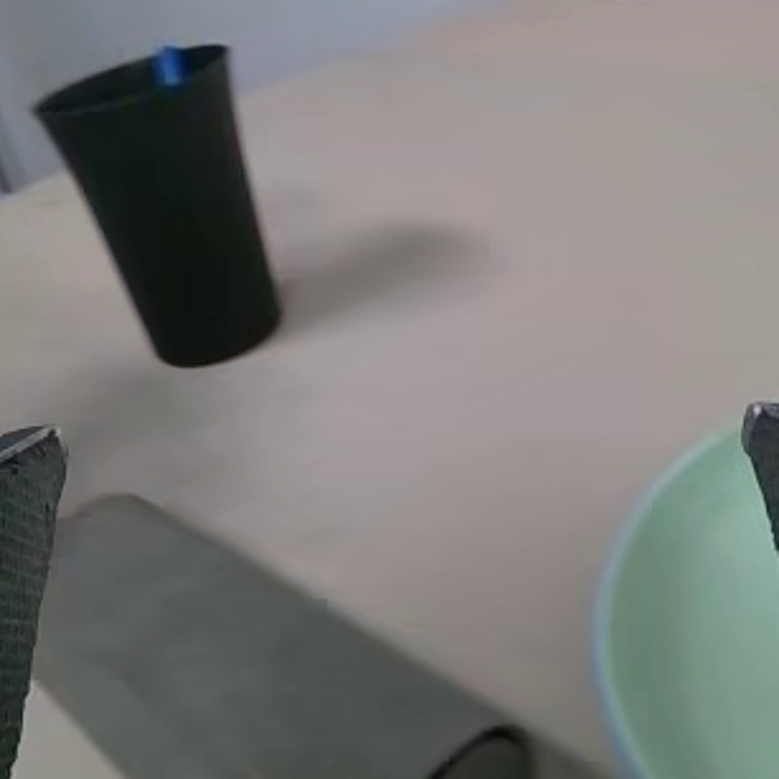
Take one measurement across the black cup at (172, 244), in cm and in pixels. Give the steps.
Physical size ≈ 13.9 cm
Opposite edges: (127, 64), (202, 364)
Size in pixels = √((202 − 127)² + (364 − 64)²) = 309 px
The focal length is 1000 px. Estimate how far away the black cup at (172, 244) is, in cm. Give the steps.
Distance from the camera = focal length × physical size ÷ size in pixels = 1000 × 13.9 ÷ 309 = 45.0 cm
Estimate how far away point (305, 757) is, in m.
0.195
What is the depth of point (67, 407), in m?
0.432
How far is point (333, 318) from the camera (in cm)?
44.1
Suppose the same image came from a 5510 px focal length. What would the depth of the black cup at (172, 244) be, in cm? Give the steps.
Distance from the camera = focal length × physical size ÷ size in pixels = 5510 × 13.9 ÷ 309 = 247.9 cm
